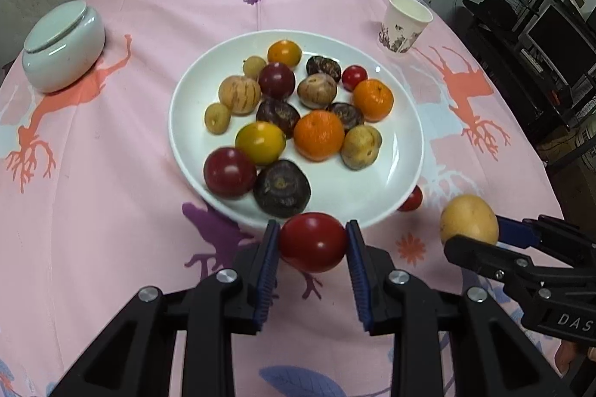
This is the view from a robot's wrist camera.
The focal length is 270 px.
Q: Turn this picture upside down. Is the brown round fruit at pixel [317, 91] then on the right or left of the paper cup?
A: right
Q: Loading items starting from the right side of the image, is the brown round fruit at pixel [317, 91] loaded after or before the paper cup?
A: after
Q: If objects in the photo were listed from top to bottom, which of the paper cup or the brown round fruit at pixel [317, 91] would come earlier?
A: the paper cup
